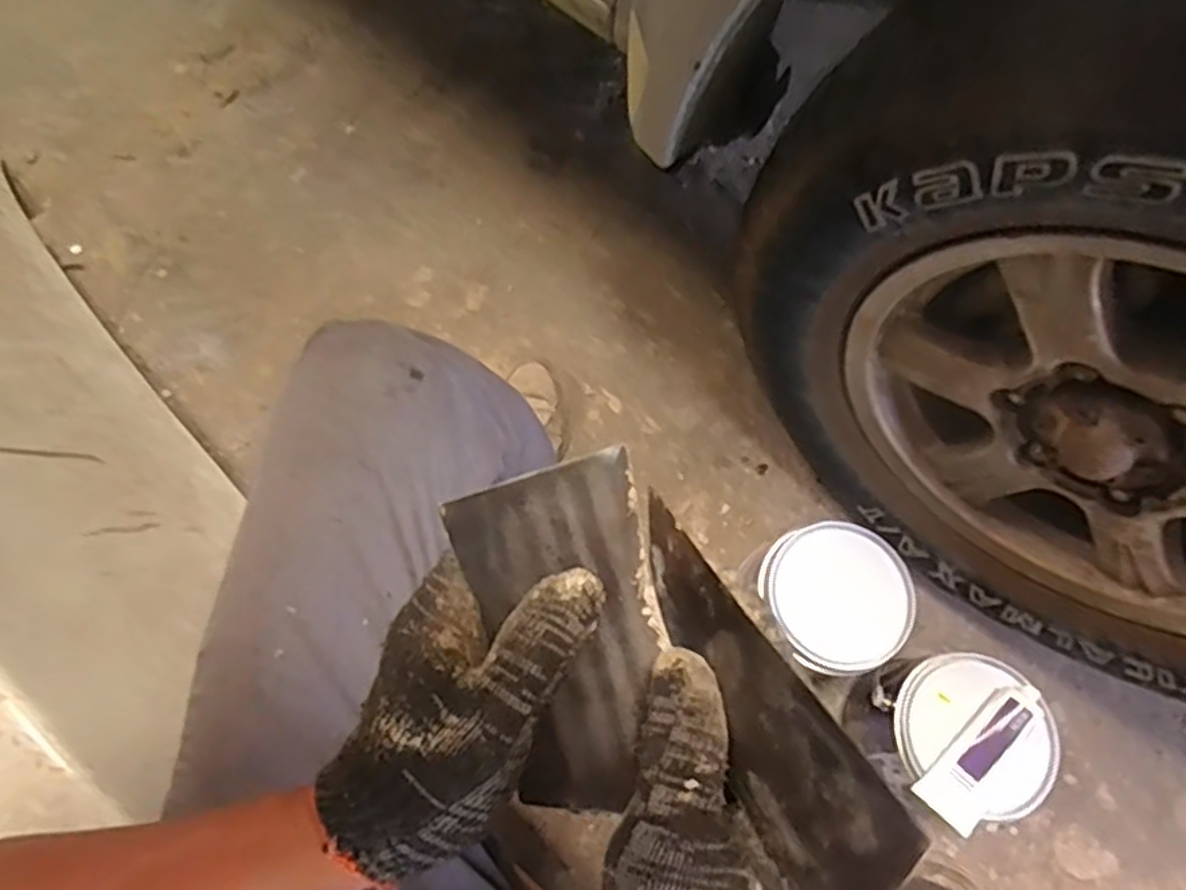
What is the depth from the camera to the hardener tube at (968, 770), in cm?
65.1
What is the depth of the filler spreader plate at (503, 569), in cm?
27.1
